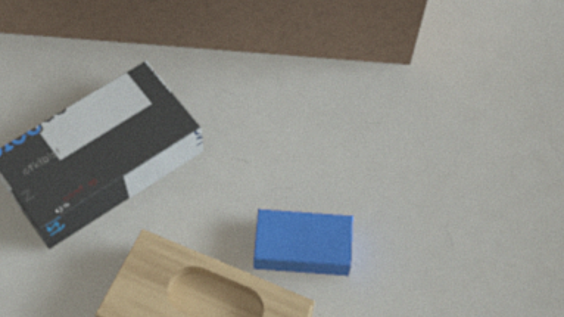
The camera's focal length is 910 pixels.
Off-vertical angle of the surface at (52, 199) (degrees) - 90 degrees
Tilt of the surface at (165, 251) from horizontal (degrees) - 0 degrees
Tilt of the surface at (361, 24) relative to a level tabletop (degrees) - 90 degrees
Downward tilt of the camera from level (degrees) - 61 degrees
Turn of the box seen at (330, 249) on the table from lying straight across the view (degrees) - 4 degrees
